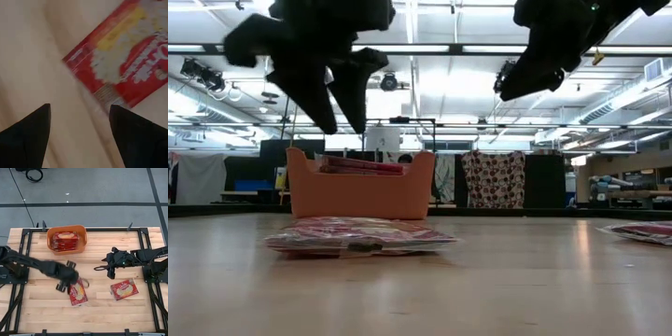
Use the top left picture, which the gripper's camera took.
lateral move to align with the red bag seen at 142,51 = Right 77 millimetres.
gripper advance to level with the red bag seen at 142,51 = 85 millimetres.
